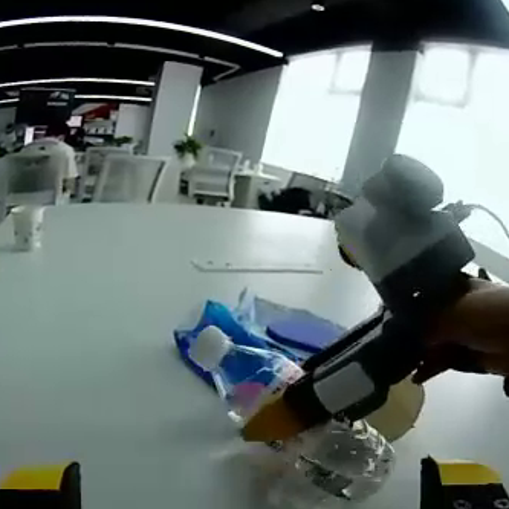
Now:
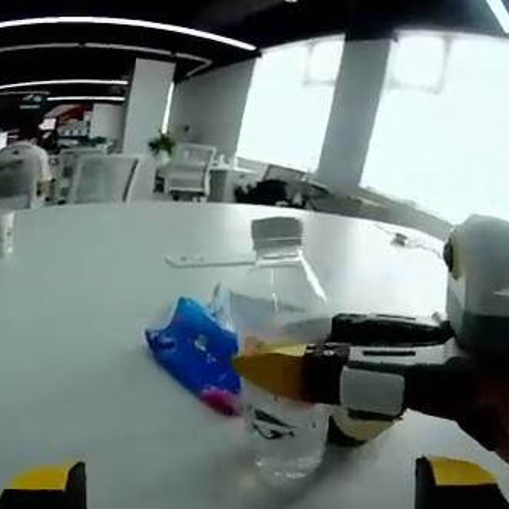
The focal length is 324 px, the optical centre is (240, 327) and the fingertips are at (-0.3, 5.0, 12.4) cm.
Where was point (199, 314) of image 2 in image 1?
[226, 317]
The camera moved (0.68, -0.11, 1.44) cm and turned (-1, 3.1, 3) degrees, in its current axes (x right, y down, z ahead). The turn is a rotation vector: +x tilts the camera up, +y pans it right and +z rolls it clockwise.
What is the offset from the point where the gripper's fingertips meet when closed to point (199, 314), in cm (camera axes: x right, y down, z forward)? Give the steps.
Match in image 1: (226, 317)
Lens distortion: small
With the camera's turn undone = (226, 317) rotated by (1, -3.1, -3) degrees = (208, 312)
Shift in x = 208 - 199 = 9 px, too small to triangulate
Depth by eye ≈ 33.7 cm
Right of the camera = (x - centre x) · depth / focal length = (199 - 240) · 33.7 / 324 = -4.3 cm
Down from the camera = (y - centre y) · depth / focal length = (314 - 327) · 33.7 / 324 = -1.4 cm
Offset = (right, down, depth) - fingertips = (-4.3, -1.4, 33.7) - (-0.3, 5.0, 12.4) = (-4.0, -6.4, 21.3) cm
Between the fingers? no
